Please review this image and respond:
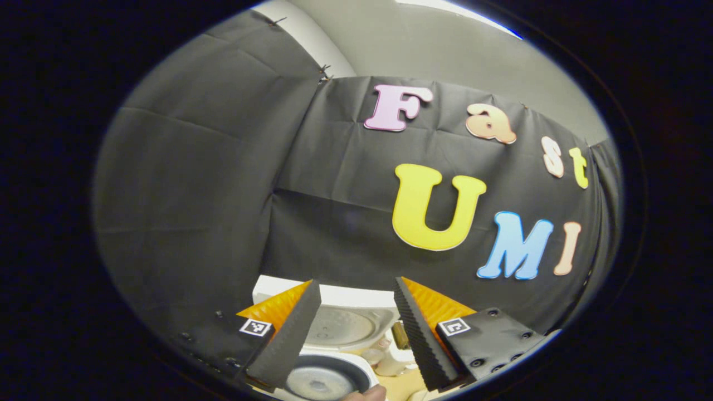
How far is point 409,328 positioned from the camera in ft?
0.28

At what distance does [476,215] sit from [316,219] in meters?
0.65

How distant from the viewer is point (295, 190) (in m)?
0.78

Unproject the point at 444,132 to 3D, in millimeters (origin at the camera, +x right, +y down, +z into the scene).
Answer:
(383, -353, 653)

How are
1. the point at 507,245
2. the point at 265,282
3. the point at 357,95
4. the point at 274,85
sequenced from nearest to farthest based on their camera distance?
the point at 265,282
the point at 507,245
the point at 274,85
the point at 357,95

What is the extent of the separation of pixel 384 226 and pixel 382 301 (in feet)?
1.39

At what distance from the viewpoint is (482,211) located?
21.90 inches

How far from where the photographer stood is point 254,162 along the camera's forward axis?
654 mm

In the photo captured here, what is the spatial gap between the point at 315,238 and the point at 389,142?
1.835ft

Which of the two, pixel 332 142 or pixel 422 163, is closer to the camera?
pixel 422 163

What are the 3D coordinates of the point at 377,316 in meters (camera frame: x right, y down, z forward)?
(0.036, 0.221, 0.249)

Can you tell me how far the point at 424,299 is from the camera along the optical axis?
10.1 centimetres

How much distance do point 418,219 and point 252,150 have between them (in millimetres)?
739

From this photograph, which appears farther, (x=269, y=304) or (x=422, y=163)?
(x=422, y=163)

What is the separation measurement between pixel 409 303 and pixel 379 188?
0.61 meters

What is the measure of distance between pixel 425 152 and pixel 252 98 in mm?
789

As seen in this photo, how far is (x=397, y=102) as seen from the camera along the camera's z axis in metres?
0.75

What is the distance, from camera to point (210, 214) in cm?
49.7

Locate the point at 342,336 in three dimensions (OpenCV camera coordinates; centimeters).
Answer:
(-3.0, 31.3, 26.9)

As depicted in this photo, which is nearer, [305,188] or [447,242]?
[447,242]

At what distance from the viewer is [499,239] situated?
0.51 metres

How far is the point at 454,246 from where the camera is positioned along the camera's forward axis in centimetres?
56.4

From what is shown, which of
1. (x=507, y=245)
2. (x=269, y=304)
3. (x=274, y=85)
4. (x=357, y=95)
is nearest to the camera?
(x=269, y=304)
